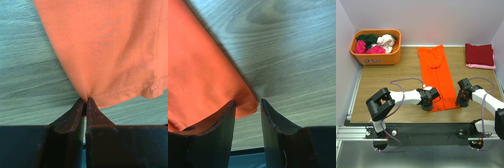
Operator: Depth-wise, which is further back, the point at (151, 154) or the soft orange t-shirt near (119, 52)?
Robot: the soft orange t-shirt near (119, 52)
Operator: How far back from the lens is the point at (116, 57)?
Robot: 0.128 metres
Operator: is the point at (140, 82) behind the point at (151, 38) depth-wise
Return a boolean.
Robot: true
Operator: How far is the point at (158, 104) from where the picture was taken?
Robot: 0.178 metres
Operator: camera to the point at (150, 14) distance pls
Robot: 0.107 metres
Operator: how far away is the point at (110, 5) from the camera in this shot
Robot: 0.100 metres
